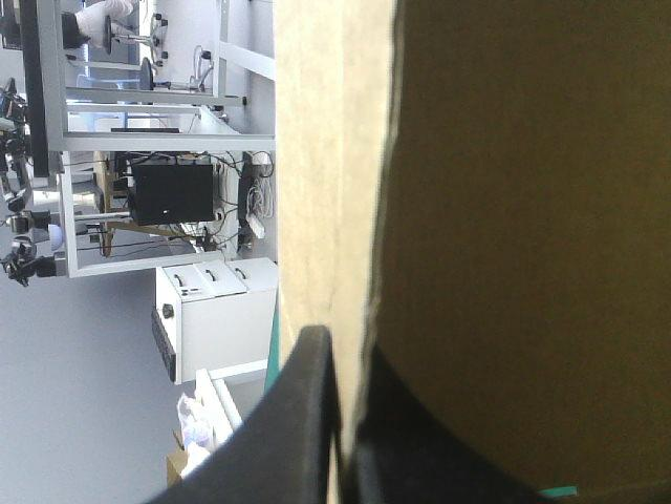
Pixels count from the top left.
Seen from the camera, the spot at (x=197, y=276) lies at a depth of 8.2 feet.
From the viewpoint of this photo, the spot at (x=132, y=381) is 10.2 feet away.
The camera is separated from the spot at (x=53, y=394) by 9.5 feet.
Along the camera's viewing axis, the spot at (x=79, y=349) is 10.7 feet out.
